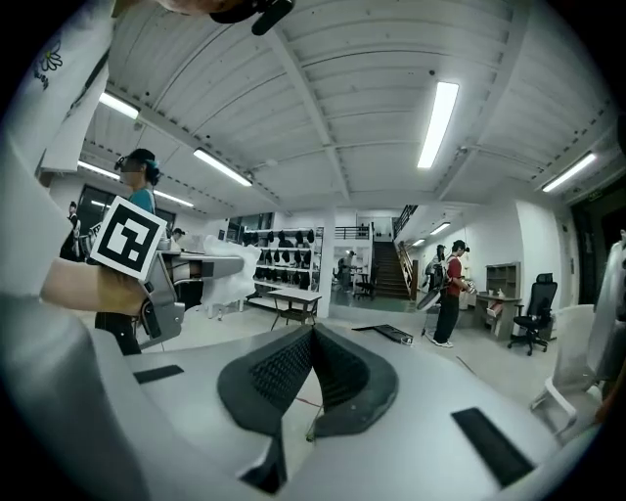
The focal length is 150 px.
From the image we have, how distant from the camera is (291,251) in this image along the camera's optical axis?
303.3cm

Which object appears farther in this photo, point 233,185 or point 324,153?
point 233,185

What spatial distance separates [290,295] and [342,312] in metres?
1.614

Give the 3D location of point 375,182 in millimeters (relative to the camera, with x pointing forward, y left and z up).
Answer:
(2755, -1248, 1407)

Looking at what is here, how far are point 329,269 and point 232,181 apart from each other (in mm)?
3068

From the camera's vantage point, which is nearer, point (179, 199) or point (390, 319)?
point (390, 319)

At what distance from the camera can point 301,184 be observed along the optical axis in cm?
317.7

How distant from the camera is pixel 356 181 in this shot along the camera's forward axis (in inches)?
111.28

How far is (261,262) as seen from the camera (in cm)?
327.6

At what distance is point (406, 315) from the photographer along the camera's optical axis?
267.7cm

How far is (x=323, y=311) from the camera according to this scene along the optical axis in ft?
10.341

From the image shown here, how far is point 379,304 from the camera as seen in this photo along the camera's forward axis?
335.9 cm

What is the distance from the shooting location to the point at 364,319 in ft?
9.617

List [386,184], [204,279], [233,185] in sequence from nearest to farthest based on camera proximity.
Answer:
1. [204,279]
2. [386,184]
3. [233,185]

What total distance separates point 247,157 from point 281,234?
5.410 feet

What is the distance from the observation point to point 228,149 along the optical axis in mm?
2038

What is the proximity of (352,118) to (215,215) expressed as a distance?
218.73 inches

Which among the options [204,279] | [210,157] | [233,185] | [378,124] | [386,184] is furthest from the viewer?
[233,185]

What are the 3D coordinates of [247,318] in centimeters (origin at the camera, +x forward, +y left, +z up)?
(253.0, 125.1, -127.4)

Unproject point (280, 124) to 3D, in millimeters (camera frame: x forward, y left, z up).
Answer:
(1626, 459, 1715)

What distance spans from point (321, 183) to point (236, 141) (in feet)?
6.076

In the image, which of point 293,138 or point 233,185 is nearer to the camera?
point 293,138

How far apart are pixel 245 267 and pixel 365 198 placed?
3372 mm
